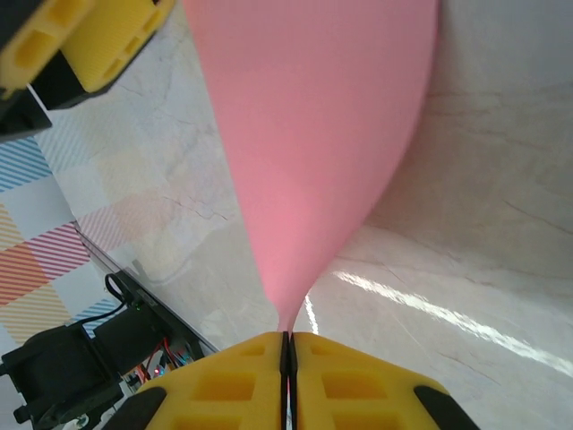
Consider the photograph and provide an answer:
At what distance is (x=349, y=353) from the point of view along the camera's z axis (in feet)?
0.247

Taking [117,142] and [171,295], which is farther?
[171,295]

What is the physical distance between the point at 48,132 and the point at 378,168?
1.499ft

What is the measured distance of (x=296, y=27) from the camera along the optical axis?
0.099 meters

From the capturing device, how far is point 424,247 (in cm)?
10.3

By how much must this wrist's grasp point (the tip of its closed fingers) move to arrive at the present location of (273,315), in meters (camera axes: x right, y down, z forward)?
(-0.006, 0.021, 0.105)

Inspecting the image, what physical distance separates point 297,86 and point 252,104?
0.025 meters

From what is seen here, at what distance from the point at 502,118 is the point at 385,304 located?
75mm

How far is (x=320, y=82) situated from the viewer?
10.2 centimetres

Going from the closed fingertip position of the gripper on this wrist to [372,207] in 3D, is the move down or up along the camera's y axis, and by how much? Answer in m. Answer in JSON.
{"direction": "up", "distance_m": 0.038}

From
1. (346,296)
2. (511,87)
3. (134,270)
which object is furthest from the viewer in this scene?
(134,270)

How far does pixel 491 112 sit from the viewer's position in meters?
0.075

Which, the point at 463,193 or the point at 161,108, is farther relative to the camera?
the point at 161,108

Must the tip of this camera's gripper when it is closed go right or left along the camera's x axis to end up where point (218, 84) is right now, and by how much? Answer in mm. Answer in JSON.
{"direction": "left", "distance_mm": 27}

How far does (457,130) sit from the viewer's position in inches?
3.22

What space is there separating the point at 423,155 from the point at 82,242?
2.165 feet

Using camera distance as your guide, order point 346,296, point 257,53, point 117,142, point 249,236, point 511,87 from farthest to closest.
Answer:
point 117,142
point 249,236
point 346,296
point 257,53
point 511,87

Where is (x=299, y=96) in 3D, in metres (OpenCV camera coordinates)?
(0.005, -0.038, 0.110)

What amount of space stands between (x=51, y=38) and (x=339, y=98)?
0.071 m

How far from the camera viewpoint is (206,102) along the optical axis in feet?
0.495

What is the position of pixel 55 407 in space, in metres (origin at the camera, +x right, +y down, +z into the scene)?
(-0.205, 0.173, 0.316)

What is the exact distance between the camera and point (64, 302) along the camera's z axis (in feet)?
2.067

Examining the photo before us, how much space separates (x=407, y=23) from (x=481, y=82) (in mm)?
21

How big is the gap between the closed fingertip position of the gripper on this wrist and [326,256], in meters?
0.051

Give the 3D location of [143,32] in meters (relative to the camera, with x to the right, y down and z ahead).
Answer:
(-0.052, -0.069, 0.132)

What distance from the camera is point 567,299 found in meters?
0.081

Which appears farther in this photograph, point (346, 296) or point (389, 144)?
point (346, 296)
